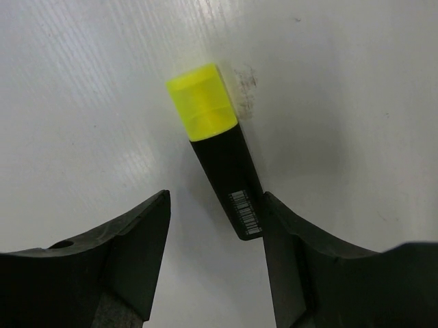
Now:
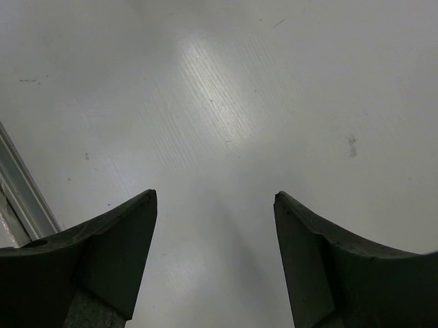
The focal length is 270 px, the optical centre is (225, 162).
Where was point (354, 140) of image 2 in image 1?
[252, 82]
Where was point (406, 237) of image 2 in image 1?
hidden
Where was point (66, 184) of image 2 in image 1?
out of view
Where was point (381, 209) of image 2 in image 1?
hidden
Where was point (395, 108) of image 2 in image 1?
[371, 17]
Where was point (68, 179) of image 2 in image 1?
out of view
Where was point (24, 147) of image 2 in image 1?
out of view
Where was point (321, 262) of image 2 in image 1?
on the gripper
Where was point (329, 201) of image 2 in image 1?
[182, 196]
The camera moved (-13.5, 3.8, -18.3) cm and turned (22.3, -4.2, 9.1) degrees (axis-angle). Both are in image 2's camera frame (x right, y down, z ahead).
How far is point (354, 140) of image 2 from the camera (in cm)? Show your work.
Match in image 1: (252, 82)
Lens distortion: small
With the camera's turn undone = (252, 82) rotated by (-22.3, 4.2, -9.1) degrees = (266, 184)
Shift in x = 266 − 354 = -88 px
Pixels from centre = 266 − 225 = 41 px
Depth = (focal length × move right − pixels from centre × move ahead) ÷ shift = (270 × (-13.5) − 41 × (-18.3)) ÷ (-88) = (-3645 − (-750.3)) ÷ (-88) = -2894.7 ÷ (-88) = 32.9 cm
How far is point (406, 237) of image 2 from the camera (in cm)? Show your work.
Match in image 1: hidden, so can't triangulate
Depth by eye ≈ 32.6 cm
